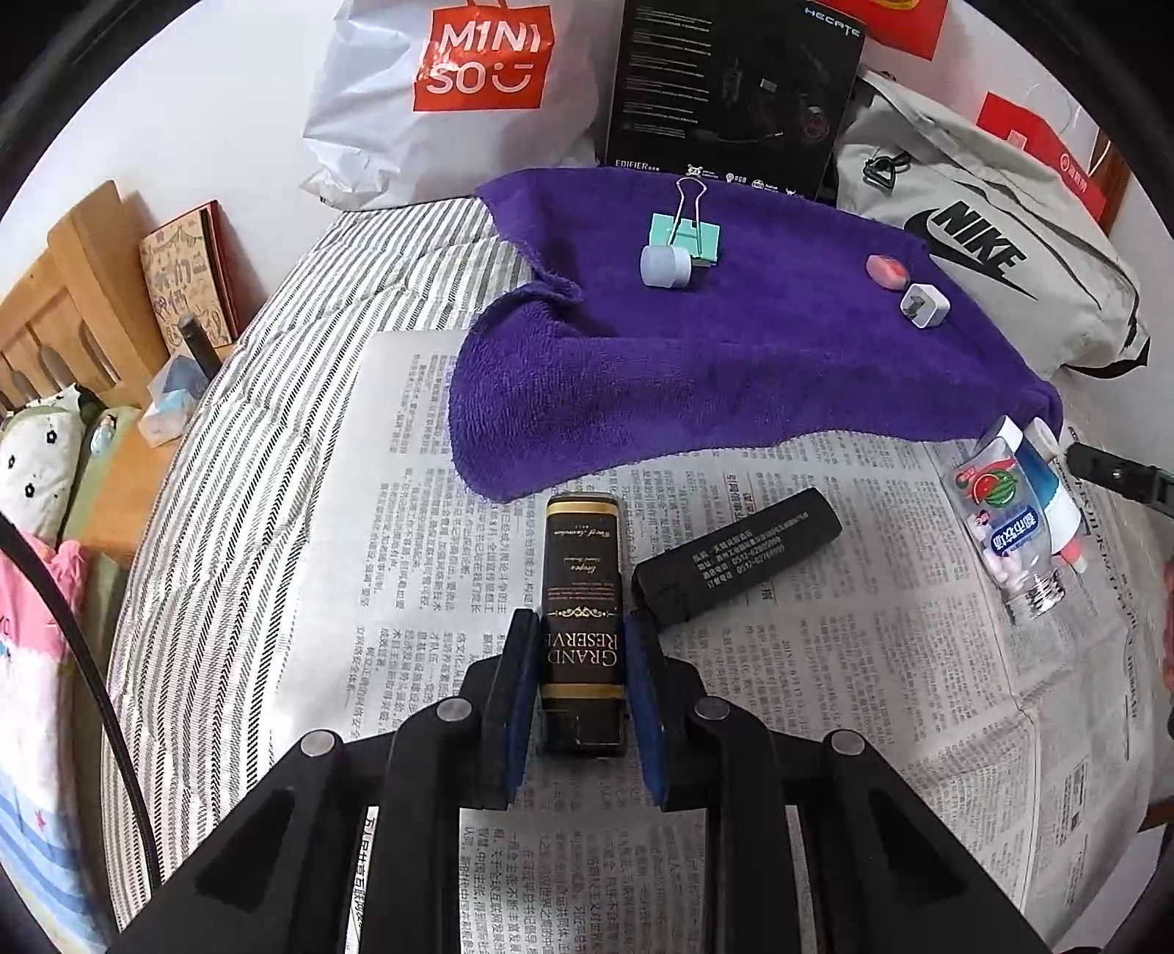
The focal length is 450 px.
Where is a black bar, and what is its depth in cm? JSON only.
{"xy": [738, 558], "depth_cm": 13.0}
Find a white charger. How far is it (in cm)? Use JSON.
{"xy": [923, 305], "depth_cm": 22.1}
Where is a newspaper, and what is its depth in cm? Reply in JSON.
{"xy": [412, 514], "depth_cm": 13.9}
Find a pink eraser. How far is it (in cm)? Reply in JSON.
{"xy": [886, 270], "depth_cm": 24.5}
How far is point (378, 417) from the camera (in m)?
0.159
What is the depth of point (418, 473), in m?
0.147
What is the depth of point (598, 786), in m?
0.101
